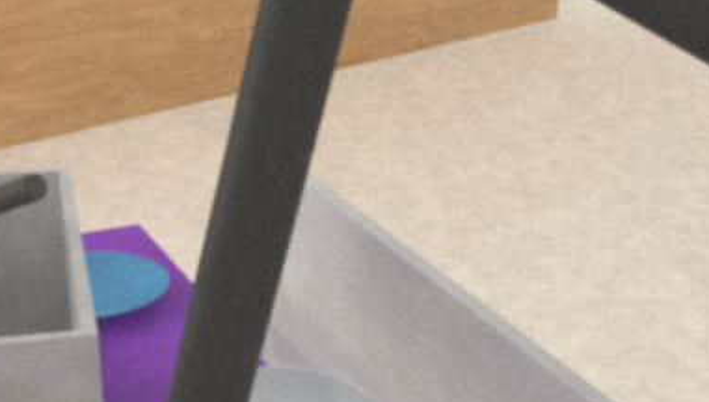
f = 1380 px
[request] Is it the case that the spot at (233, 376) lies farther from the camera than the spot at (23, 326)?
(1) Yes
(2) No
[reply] (2) No
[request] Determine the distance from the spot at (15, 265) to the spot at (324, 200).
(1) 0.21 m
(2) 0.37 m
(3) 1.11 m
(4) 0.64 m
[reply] (2) 0.37 m
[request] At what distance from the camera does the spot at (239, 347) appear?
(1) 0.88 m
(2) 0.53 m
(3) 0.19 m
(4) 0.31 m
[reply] (1) 0.88 m
